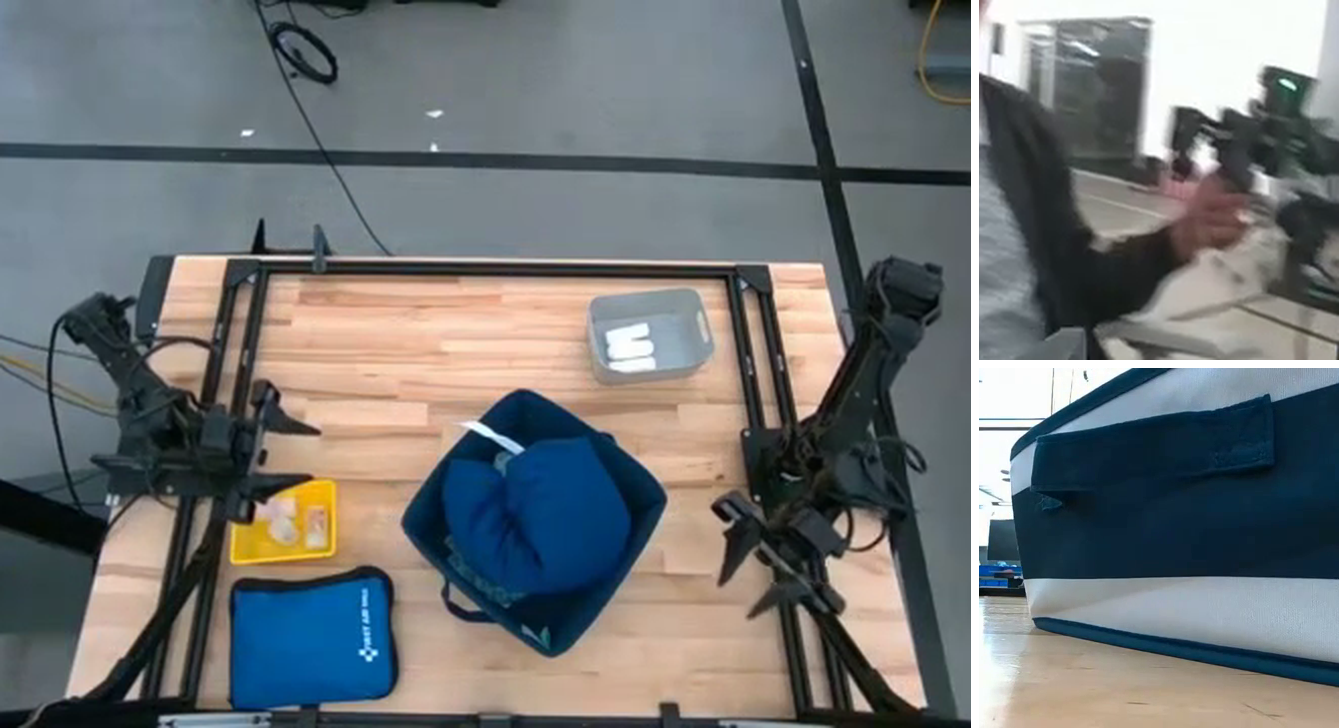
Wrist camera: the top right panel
Can you tell how far the spot at pixel (1123,43) is from the camera, in meters?
Answer: 5.18
What's the range from the camera to the spot at pixel (1165,12), in meters?
Answer: 5.14
Which one is deeper in the image, the spot at pixel (1084,49) or the spot at pixel (1061,356)?
Answer: spot at pixel (1084,49)
Tell me the distance from the camera to the spot at pixel (1194,18). (in meters)
Answer: 5.10
Report the depth value at the spot at pixel (1094,28). (in meters)
Answer: 5.18
Say the depth of the spot at pixel (1123,90). (in meters)
Answer: 5.16
Judging from the image, how far is the spot at pixel (1123,43) from the spot at pixel (1194,18), in meters?
Answer: 0.60
